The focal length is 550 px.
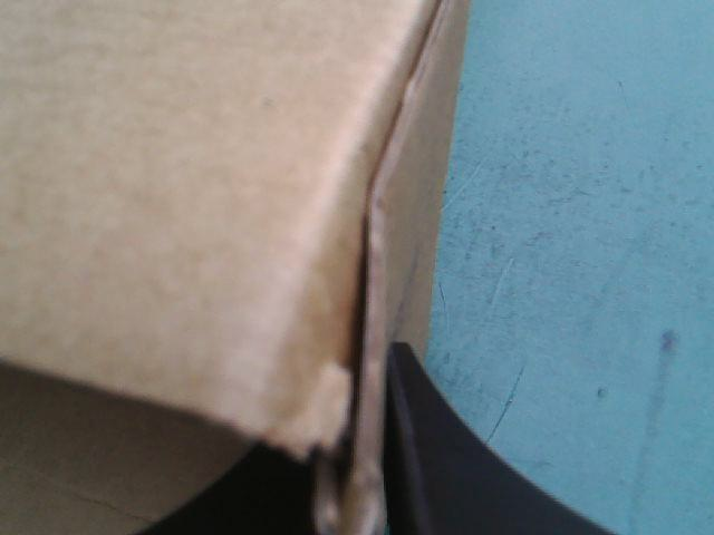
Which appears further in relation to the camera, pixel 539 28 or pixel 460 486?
pixel 539 28

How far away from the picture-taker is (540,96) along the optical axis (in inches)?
12.00

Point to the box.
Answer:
(202,201)

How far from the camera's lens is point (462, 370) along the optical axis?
0.24 m

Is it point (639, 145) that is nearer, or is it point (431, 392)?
point (431, 392)

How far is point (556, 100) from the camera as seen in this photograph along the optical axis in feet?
0.99

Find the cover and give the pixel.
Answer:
(190, 178)

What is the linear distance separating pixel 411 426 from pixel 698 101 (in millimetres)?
290

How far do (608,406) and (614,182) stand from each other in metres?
0.11

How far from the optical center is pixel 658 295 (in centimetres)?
24.7

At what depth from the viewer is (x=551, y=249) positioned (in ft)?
0.86

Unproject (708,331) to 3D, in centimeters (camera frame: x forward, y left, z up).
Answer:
(23.8, -15.1, -3.9)

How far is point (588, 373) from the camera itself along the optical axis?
0.768 ft

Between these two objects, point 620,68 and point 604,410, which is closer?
point 604,410

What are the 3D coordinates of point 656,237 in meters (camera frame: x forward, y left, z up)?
(0.260, -0.141, 0.002)

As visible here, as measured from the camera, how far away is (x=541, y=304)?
0.820 ft

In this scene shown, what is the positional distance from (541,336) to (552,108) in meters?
0.13

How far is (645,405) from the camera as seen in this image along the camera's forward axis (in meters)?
0.23
